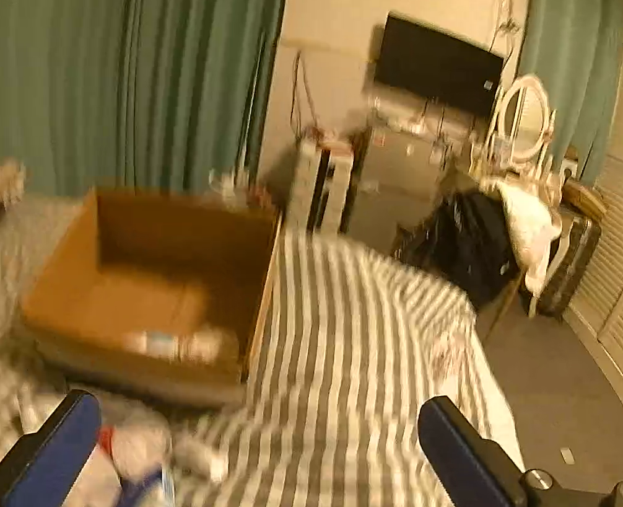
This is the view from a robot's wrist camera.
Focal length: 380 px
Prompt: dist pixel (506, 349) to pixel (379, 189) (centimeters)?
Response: It's about 105.2cm.

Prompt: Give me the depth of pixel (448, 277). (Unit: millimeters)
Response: I'd estimate 1281mm.

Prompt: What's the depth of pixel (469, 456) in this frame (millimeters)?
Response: About 74mm.

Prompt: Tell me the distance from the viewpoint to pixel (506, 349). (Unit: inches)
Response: It's about 69.5in away.

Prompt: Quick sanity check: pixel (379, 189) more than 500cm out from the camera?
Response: no

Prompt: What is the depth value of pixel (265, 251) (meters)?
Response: Somewhere near 0.436m.

